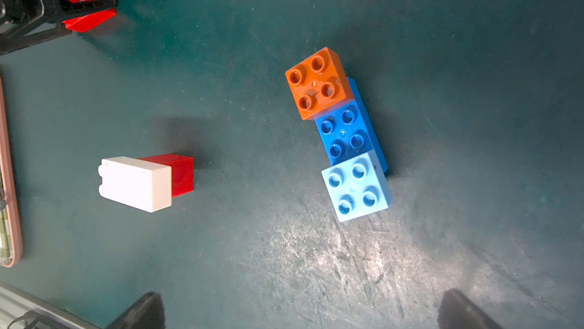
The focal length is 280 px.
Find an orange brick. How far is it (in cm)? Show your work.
Location: (318, 81)
Edges: (293, 95), (344, 72)
Size in pixels = sqrt((344 - 293)^2 + (95 - 72)^2) = 56 px
Real size: about 3.4 cm
Distance = focal length * real size / size in pixels = 280 * 3.4 / 56 = 17.0 cm
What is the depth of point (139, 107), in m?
0.309
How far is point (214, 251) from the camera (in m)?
0.277
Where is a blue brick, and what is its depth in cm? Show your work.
Location: (354, 179)
Edges: (330, 198), (384, 177)
Size in pixels = sqrt((384 - 330)^2 + (198 - 177)^2) = 58 px
Real size: about 3.4 cm
Distance = focal length * real size / size in pixels = 280 * 3.4 / 58 = 16.4 cm
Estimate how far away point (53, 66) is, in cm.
37.8
